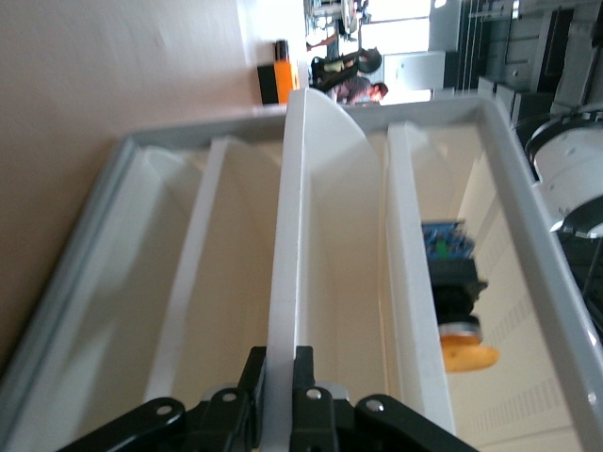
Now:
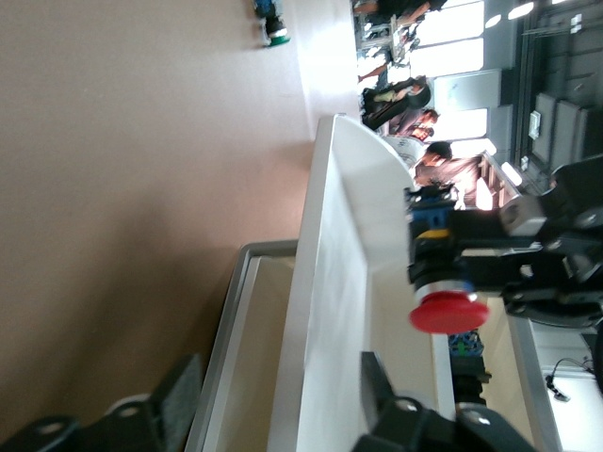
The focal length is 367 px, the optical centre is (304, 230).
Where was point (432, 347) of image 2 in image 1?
[400, 250]
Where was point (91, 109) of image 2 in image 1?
out of view
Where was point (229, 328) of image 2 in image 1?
[89, 241]
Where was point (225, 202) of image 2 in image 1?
[90, 56]
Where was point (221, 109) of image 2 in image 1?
out of view
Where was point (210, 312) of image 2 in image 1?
[54, 213]
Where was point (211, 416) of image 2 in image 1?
[39, 374]
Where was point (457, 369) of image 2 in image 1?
[438, 279]
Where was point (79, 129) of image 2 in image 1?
out of view
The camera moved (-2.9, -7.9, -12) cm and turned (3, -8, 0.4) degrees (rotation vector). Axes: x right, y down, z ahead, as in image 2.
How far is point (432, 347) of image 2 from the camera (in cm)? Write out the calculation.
In image 1: (400, 250)
Lens distortion: small
With the camera's turn undone = (400, 250) rotated by (-3, 8, -0.4) degrees = (458, 270)
Shift in y = 270 - 347 = -77 px
Pixels from centre = 270 - 230 = 40 px
Depth = (focal length · move down - pixels from centre · move ahead) / shift = (367 · (-7.9) - 40 · (-12)) / (-77) = (-2899.3 - (-480)) / (-77) = -2419.3 / (-77) = 31.4 cm
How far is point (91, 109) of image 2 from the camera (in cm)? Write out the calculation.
In image 1: out of view, so can't triangulate
Depth ≈ 23.9 cm
